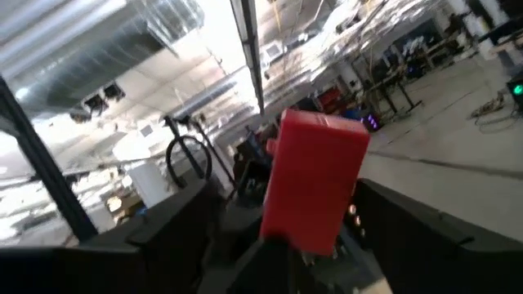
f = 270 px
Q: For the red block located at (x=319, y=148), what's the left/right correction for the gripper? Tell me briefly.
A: Estimate: 0.5 inches right.
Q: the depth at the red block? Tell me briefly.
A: About 4.0 inches from the camera.
